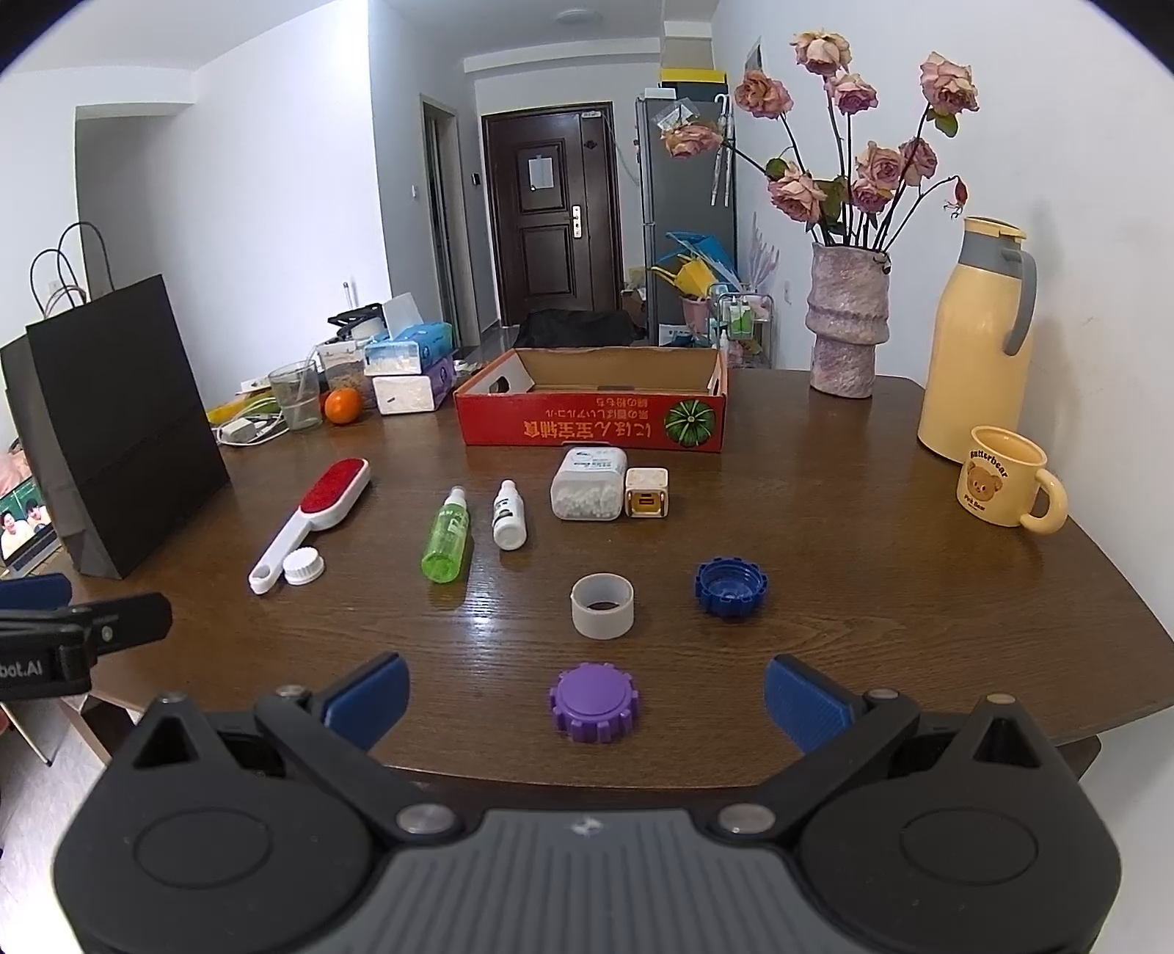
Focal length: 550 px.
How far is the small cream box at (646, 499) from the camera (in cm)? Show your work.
Physical span: about 4.9 cm
Edges: (646, 467), (646, 518)
Apparent span = 518 - 467 = 51 px
Depth = focal length * physical span / apparent span = 550 * 4.9 / 51 = 52.8 cm
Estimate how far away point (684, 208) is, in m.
2.830
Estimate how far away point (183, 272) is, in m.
2.642
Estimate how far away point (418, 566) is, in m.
0.470
